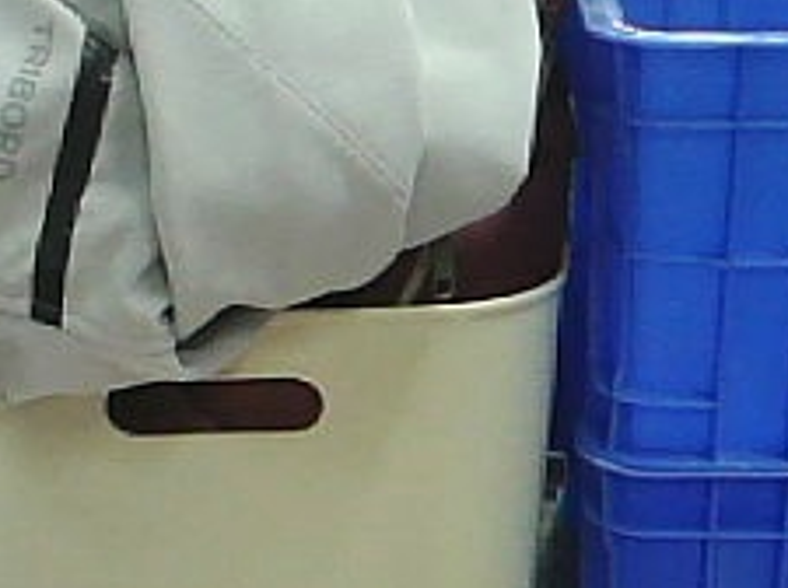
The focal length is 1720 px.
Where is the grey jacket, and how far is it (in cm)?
(176, 29), 48.4 cm
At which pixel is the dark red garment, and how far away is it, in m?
(523, 250), 0.641 m
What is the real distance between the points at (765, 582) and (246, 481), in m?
0.205
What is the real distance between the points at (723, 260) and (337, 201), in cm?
16.0
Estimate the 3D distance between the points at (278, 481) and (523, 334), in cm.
10.5
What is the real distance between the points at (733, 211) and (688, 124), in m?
0.035
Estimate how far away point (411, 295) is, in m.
0.612
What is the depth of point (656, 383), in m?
0.639
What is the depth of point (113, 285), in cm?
49.9
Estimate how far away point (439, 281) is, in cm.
61.4
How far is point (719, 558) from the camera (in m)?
0.665
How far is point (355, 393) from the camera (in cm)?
61.8
